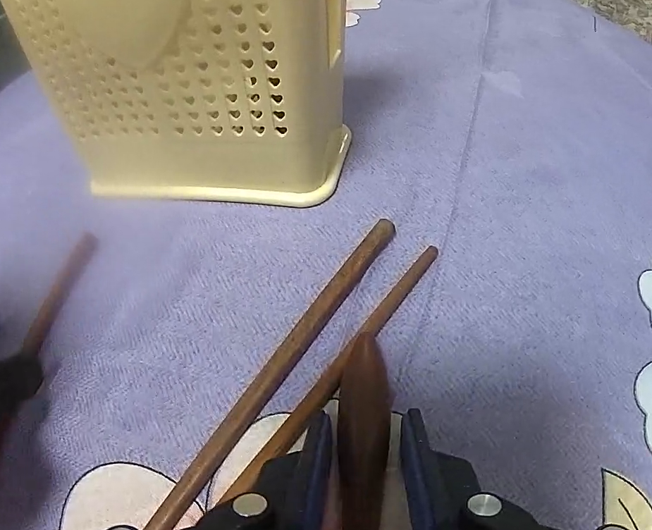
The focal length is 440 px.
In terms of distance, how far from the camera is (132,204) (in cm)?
19.8

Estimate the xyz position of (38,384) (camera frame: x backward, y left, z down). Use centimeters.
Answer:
(-13.5, 11.1, 4.1)

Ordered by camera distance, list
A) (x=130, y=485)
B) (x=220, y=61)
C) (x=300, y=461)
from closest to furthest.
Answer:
(x=300, y=461)
(x=130, y=485)
(x=220, y=61)

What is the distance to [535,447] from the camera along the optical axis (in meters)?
0.115

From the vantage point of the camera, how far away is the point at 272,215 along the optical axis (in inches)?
7.22

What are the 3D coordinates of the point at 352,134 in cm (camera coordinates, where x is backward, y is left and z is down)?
(-21.6, -1.2, -6.7)

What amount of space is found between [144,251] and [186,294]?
3.4 cm

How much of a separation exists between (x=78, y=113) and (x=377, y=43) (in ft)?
0.704

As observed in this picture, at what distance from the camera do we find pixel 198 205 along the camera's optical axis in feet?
0.629

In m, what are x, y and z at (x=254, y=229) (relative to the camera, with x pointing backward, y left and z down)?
(-0.179, 0.030, -0.015)

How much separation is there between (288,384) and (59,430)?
3.51 inches

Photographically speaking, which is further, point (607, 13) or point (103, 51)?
point (607, 13)

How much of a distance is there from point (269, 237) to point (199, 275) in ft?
0.105

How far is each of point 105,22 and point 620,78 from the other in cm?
34.2

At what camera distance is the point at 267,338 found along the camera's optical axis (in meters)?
0.147

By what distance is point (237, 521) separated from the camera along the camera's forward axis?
0.069m

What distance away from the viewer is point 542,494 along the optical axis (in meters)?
0.105

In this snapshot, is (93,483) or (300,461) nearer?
(300,461)

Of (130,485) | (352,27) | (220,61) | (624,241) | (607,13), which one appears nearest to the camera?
(130,485)

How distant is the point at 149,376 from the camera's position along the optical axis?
5.53 inches

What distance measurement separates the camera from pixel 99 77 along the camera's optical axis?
0.148 meters

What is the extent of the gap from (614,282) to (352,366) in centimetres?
11.5

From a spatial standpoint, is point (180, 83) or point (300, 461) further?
point (180, 83)
